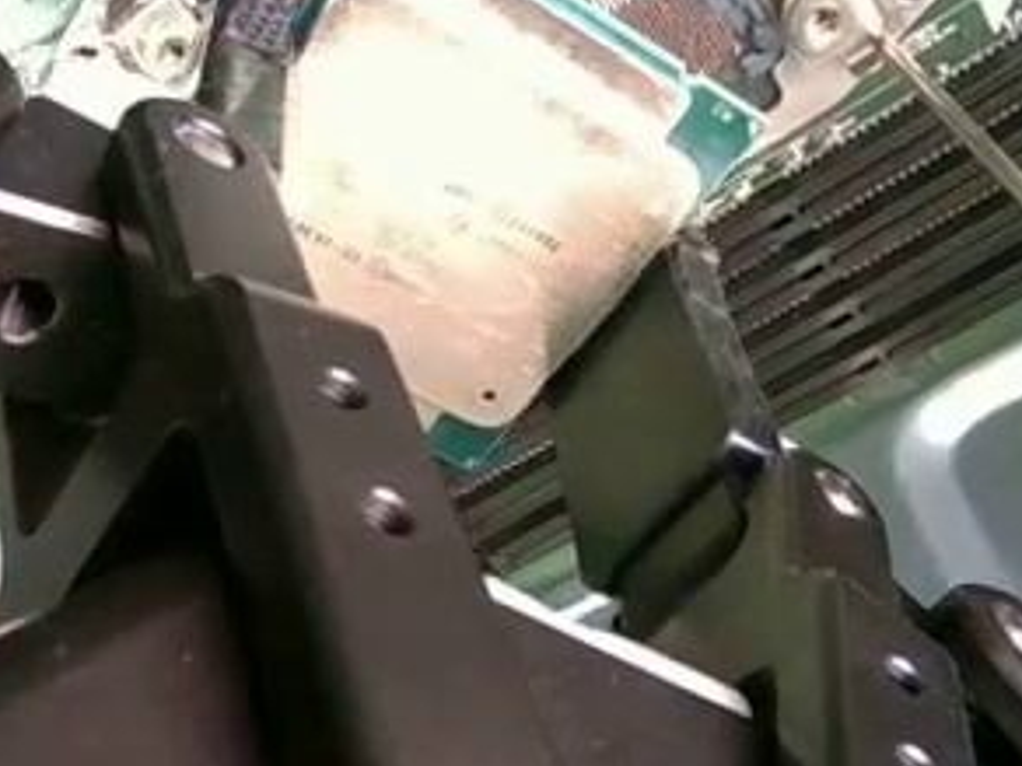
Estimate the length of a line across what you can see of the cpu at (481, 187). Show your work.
Physical size ≈ 4.4 cm
Edges: (291, 66), (631, 282)
Size in pixels = √((631 − 291)² + (282 − 66)²) = 403 px
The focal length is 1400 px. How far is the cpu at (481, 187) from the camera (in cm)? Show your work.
Distance = focal length × physical size / size in pixels = 1400 × 4.4 / 403 = 15.3 cm
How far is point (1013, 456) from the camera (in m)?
0.210
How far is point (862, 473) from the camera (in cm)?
22.3
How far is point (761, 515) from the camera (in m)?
0.124
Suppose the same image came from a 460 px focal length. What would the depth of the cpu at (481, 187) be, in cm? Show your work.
Distance = focal length × physical size / size in pixels = 460 × 4.4 / 403 = 5.0 cm
